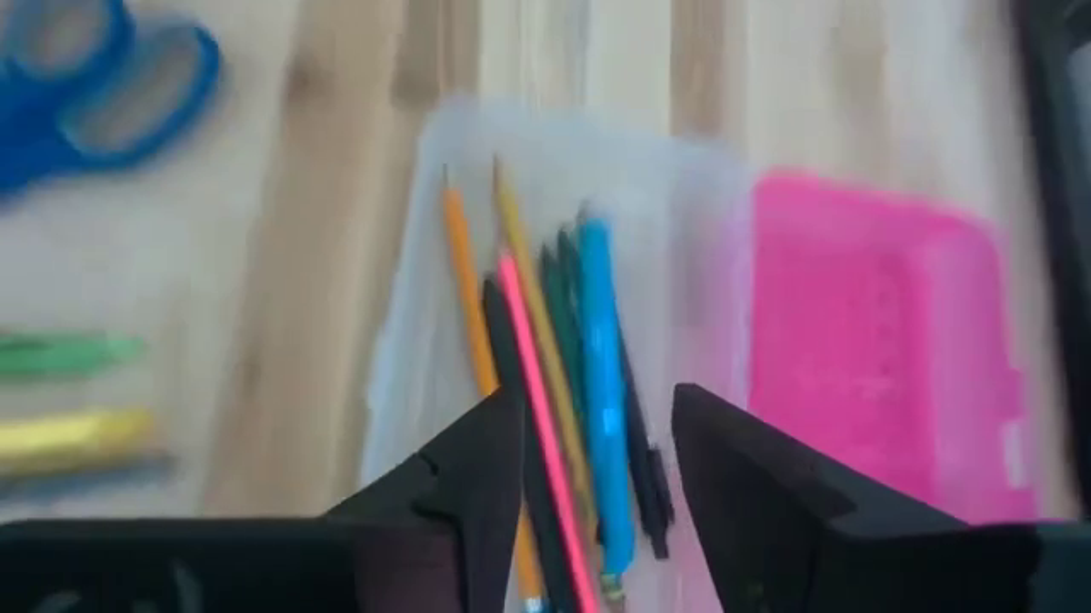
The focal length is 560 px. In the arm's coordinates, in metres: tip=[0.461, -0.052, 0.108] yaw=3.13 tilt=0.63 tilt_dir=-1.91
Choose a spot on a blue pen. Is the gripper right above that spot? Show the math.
Blue pen: pixel (604, 382)
Where the gripper would land: (505, 423)
Gap right in the image ~ 0.035 m
Gap up in the image ~ 0.015 m
Image right, in the arm's axes = (cos(yaw), sin(yaw)) = (cos(3.13), sin(3.13)) = (-1.000, 0.012)
Image up, in the arm's axes = (-sin(yaw), cos(yaw)) = (-0.012, -1.000)
Move = gap right * image right + gap up * image up = 0.035 * (-1.000, 0.012) + 0.015 * (-0.012, -1.000) = (-0.035, -0.015) m
New position = tip + move = (0.461, -0.052) + (-0.035, -0.015) = (0.426, -0.067) m
Length of the move = sqrt((-0.035)**2 + (-0.015)**2) = 0.038 m
Lined up (within 0.02 m)? 0.038 >= 0.02, so no
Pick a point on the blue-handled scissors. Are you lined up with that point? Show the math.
Blue-handled scissors: pixel (108, 82)
Where the gripper would land: (505, 423)
Gap right in the image ~ -0.156 m
Gap up in the image ~ 0.124 m
Image right, in the arm's axes = (cos(yaw), sin(yaw)) = (cos(3.13), sin(3.13)) = (-1.000, 0.012)
Image up, in the arm's axes = (-sin(yaw), cos(yaw)) = (-0.012, -1.000)
Move = gap right * image right + gap up * image up = -0.156 * (-1.000, 0.012) + 0.124 * (-0.012, -1.000) = (0.155, -0.126) m
New position = tip + move = (0.461, -0.052) + (0.155, -0.126) = (0.616, -0.178) m
Length of the move = sqrt(0.155**2 + (-0.126)**2) = 0.200 m
Lined up (within 0.02 m)? 0.200 >= 0.02, so no
